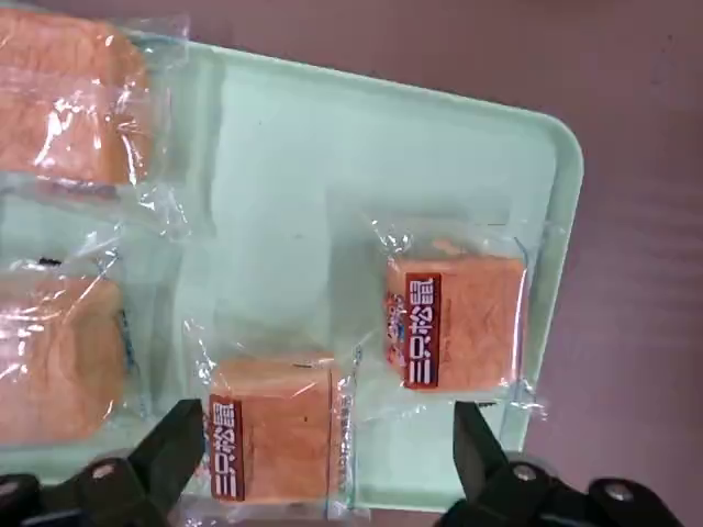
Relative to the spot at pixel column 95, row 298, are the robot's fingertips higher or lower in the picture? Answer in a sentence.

The robot's fingertips are lower in the picture.

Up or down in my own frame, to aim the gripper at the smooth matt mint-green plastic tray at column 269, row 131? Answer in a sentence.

The gripper should go up.

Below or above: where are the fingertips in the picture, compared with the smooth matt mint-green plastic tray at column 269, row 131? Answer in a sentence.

The fingertips appear below the smooth matt mint-green plastic tray at column 269, row 131 in the picture.

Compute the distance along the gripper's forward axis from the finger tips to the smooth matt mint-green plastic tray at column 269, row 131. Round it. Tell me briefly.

About 11cm.

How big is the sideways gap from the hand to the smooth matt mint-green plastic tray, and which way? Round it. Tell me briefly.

Something like 4cm to the left.

